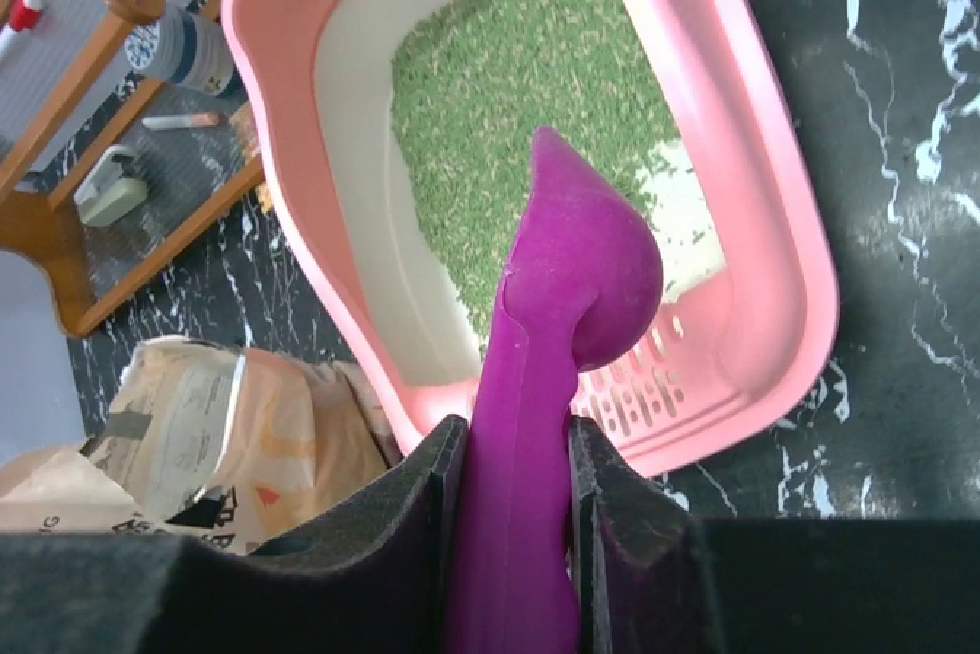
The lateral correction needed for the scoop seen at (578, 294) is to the right.
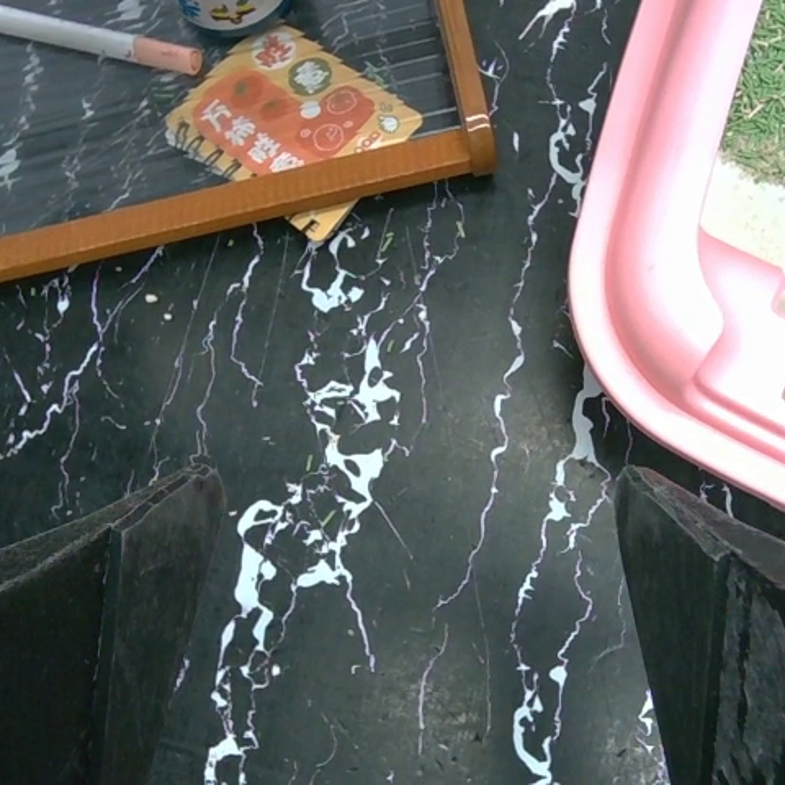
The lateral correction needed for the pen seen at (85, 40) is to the left.
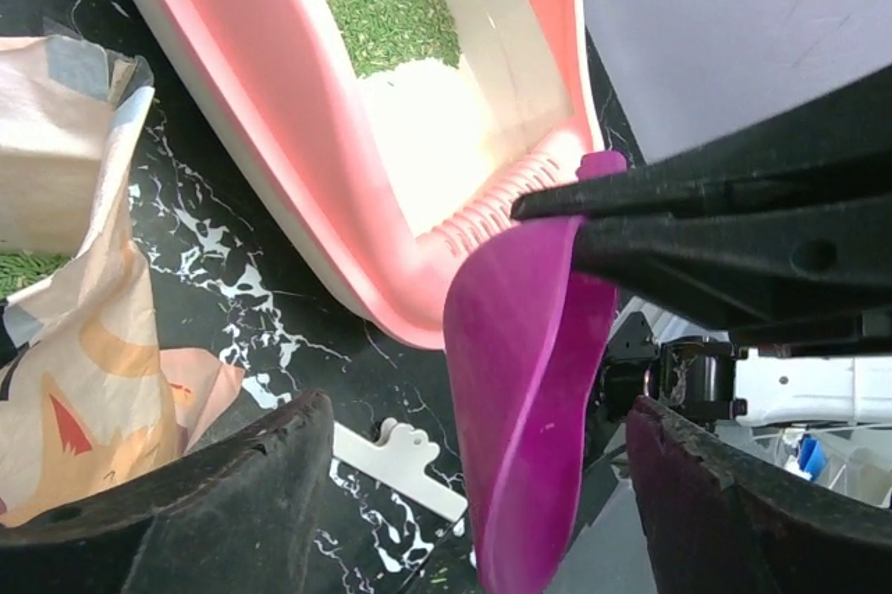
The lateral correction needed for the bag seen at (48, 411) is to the left.
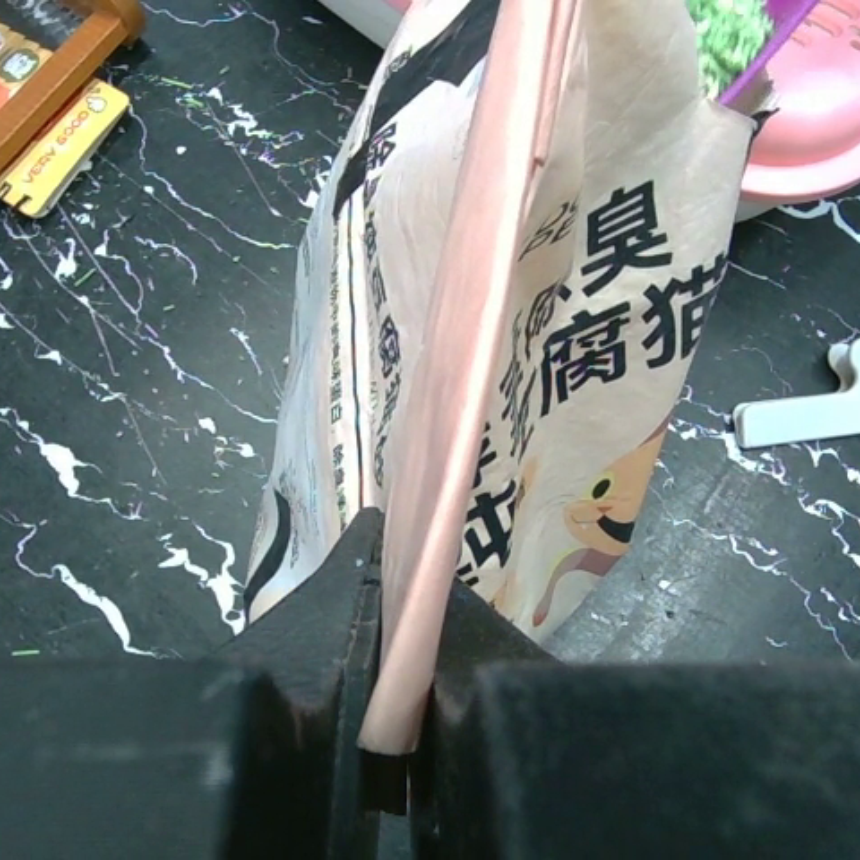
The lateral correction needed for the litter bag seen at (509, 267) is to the right.
